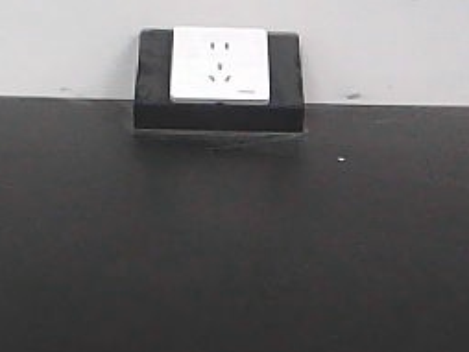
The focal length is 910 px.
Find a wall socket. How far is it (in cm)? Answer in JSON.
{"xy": [216, 61], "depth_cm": 80.5}
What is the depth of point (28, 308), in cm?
50.0
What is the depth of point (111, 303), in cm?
50.9
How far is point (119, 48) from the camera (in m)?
0.851
